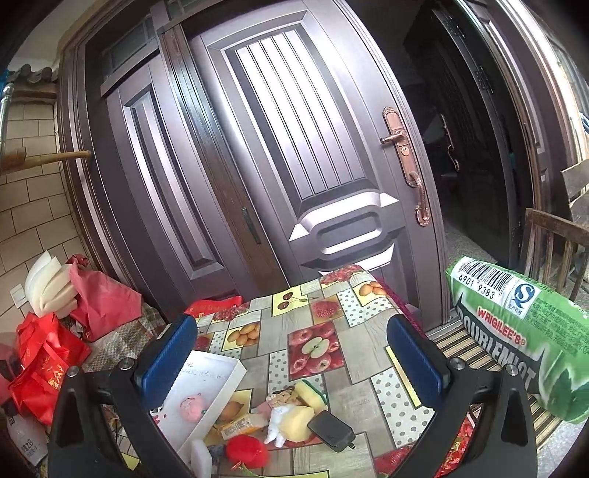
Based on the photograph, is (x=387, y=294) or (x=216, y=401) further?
(x=387, y=294)

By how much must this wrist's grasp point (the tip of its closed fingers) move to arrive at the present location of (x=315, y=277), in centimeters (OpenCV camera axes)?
(10.6, 9.5, 91.1)

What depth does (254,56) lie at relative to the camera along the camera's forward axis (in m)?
0.721

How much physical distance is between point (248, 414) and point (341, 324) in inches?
12.58

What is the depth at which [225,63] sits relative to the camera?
73.4 centimetres

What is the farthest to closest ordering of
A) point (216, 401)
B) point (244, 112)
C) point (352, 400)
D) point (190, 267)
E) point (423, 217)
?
1. point (190, 267)
2. point (423, 217)
3. point (244, 112)
4. point (216, 401)
5. point (352, 400)

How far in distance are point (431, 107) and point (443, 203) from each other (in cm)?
127.8

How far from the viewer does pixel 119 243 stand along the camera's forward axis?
2.721ft

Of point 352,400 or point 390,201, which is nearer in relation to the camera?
point 352,400

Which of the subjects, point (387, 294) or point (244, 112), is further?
point (244, 112)

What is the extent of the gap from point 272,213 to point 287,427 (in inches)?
32.07

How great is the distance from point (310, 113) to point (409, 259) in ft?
2.615

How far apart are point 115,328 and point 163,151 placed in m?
0.800

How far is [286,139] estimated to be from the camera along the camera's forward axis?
851 millimetres

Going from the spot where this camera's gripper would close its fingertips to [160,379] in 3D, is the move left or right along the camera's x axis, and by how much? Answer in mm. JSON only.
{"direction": "left", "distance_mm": 51}

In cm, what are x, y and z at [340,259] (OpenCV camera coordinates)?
(21.6, 4.9, 100.3)

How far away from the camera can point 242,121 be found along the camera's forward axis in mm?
832

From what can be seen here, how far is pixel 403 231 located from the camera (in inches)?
37.37

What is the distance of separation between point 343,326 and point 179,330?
0.490m

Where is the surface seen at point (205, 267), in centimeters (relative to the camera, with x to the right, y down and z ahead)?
(-42.0, 9.2, 104.3)

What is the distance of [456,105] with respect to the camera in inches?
44.24

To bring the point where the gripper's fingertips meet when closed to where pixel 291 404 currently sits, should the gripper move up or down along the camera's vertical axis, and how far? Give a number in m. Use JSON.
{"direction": "down", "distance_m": 0.217}

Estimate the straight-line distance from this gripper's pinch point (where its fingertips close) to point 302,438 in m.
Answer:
0.288

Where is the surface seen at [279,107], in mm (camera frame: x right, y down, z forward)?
(-51, -585, 805)

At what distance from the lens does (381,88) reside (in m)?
0.740

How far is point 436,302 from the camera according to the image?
105.8 centimetres

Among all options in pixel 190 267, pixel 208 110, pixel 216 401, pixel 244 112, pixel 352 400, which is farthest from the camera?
pixel 190 267
